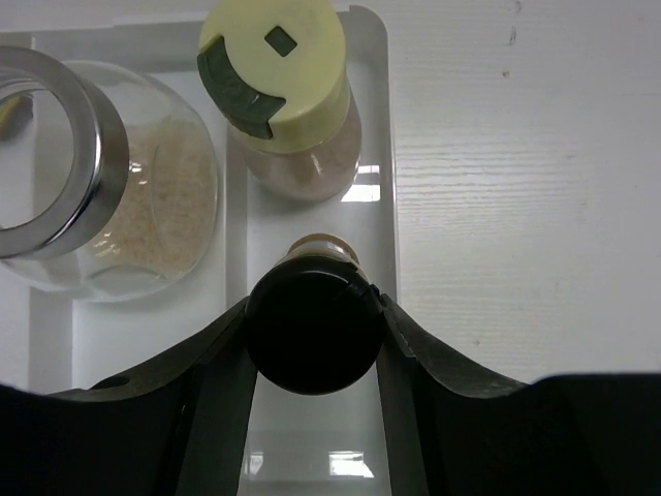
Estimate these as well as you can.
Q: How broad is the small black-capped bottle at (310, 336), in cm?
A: 4.2 centimetres
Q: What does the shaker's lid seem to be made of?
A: Plastic
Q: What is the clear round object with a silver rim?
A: A glass jar
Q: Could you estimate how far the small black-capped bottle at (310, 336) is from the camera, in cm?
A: 12.0 centimetres
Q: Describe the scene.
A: A black gripper is closed around a small container with a black top, above a white divided tray. A clear jar with grainy contents and a shaker with a pale yellow and green lid are in the tray. The tray rests on a white surface.
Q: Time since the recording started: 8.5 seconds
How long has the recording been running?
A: It has been running for 8.5 seconds.
